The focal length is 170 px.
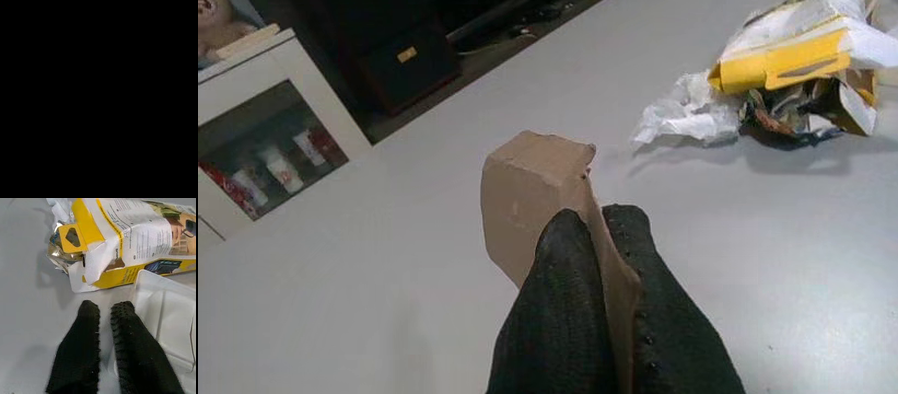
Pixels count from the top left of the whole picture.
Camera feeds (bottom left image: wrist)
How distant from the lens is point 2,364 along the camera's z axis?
13.6 cm

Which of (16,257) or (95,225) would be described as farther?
(16,257)

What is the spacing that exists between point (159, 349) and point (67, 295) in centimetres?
12.3

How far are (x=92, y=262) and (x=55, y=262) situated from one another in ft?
0.177

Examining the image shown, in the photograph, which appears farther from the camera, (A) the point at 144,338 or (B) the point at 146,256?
(B) the point at 146,256

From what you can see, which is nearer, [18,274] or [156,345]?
[156,345]

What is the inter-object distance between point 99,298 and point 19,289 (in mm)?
84

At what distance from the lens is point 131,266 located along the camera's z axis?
15.5 cm

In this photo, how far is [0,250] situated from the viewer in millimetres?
189

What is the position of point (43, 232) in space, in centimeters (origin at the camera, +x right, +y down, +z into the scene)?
(-7.1, -8.2, 21.0)

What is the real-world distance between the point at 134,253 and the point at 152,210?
6.0 cm

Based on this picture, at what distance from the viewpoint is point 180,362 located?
127mm

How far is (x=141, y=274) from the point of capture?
0.160m

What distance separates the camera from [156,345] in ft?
0.219

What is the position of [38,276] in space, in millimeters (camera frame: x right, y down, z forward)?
(-66, -22, 179)

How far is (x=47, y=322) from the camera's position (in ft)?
0.516

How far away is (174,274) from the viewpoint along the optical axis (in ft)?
0.656

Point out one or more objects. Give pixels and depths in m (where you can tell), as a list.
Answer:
- flat white plastic tray (180, 328)
- pale grey tabletop (8, 300): 0.162 m
